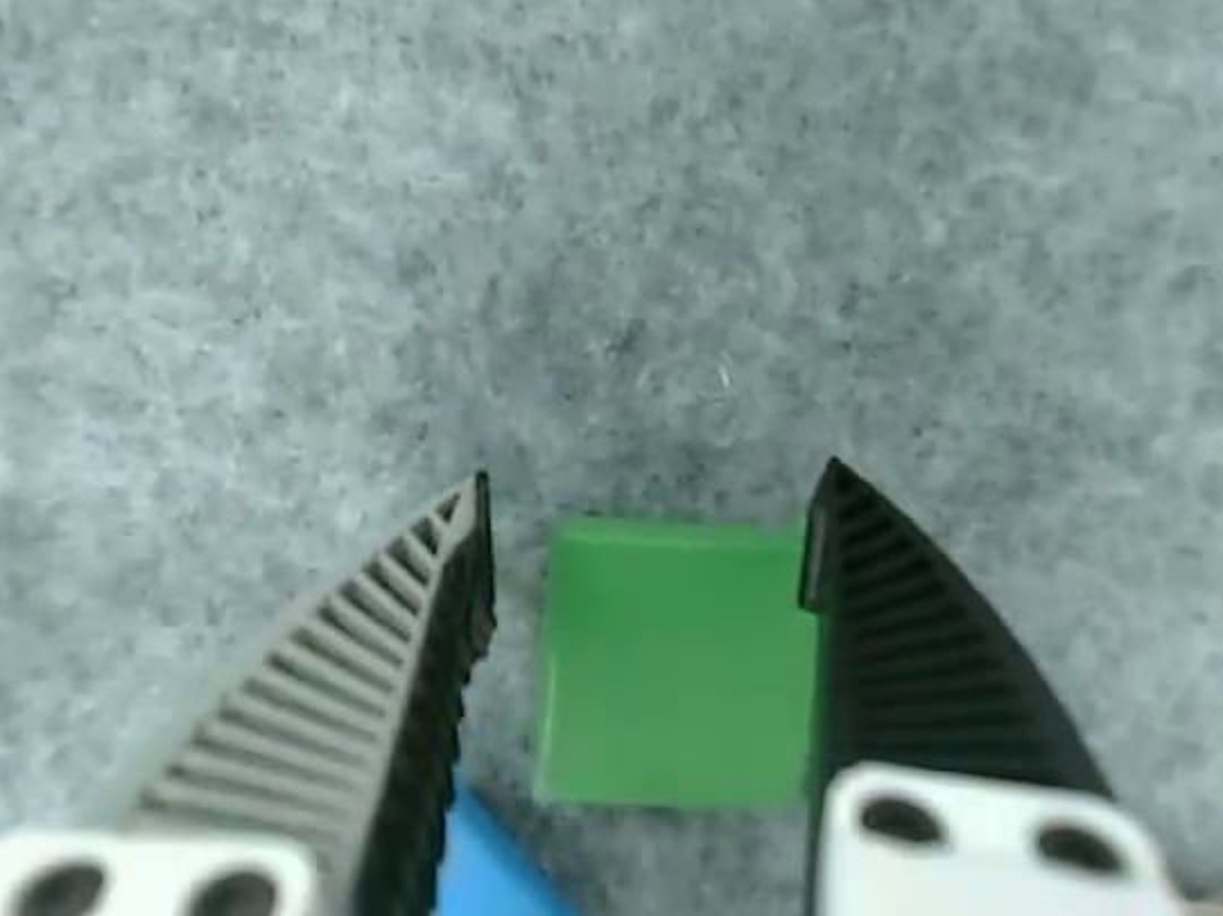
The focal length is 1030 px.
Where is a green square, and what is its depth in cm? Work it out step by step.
Position in the image: (679, 645)
Opposite edges: (670, 807), (685, 526)
Span in the image = √((685 − 670)² + (807 − 526)²) = 281 px
Real span ≈ 3.7 cm
Depth = focal length × real span ÷ span in the image = 1030 × 3.7 ÷ 281 = 13.6 cm
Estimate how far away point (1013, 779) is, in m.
0.08
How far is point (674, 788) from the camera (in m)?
0.13
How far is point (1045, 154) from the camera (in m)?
0.14
